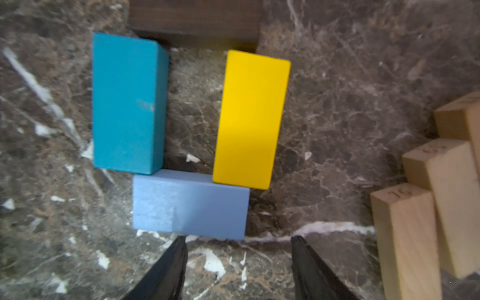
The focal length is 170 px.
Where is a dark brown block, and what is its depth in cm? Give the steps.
Position in the image: (194, 20)
Edge pixels: (130, 26), (260, 26)
Size in the image = 260 - 130 = 130 px
Physical size ≈ 5.9 cm
Distance = focal length × physical size / size in the image = 170 × 5.9 / 130 = 7.7 cm
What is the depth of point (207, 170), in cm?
10.2
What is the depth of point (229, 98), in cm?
8.0
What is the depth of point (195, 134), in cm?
9.9
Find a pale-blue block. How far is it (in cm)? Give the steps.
Position in the image: (190, 205)
Edge pixels: (132, 197), (247, 210)
Size in the image = √((247 - 132)² + (210 - 197)²) = 116 px
Physical size ≈ 6.1 cm
Distance = focal length × physical size / size in the image = 170 × 6.1 / 116 = 8.9 cm
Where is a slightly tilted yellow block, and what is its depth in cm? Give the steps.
Position in the image: (253, 119)
Edge pixels: (220, 115), (280, 124)
Size in the image = √((280 - 220)² + (124 - 115)²) = 61 px
Physical size ≈ 3.0 cm
Distance = focal length × physical size / size in the image = 170 × 3.0 / 61 = 8.4 cm
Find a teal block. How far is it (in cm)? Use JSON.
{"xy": [126, 104], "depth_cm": 8.1}
